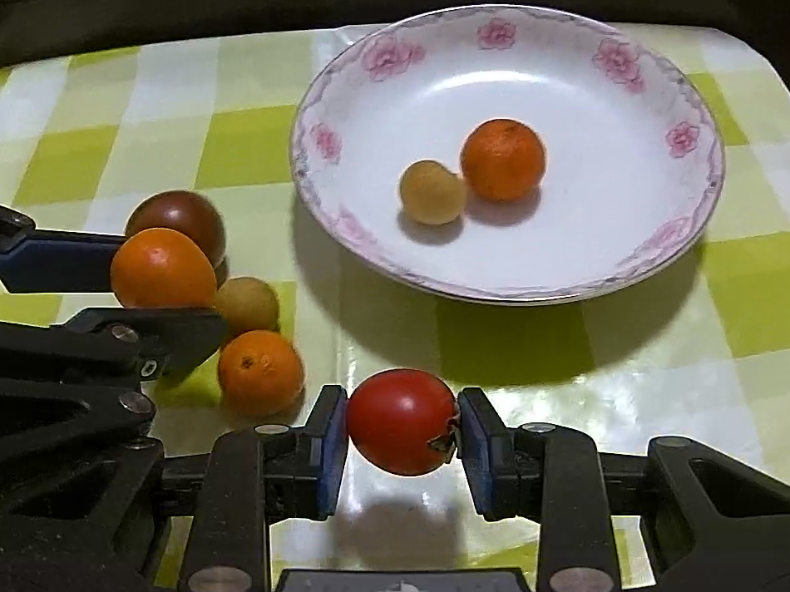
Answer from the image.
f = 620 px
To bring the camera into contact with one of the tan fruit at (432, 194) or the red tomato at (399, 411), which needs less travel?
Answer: The red tomato
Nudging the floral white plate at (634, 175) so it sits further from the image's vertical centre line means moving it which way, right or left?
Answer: Right
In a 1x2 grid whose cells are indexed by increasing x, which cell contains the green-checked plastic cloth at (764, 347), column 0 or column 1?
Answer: Column 1
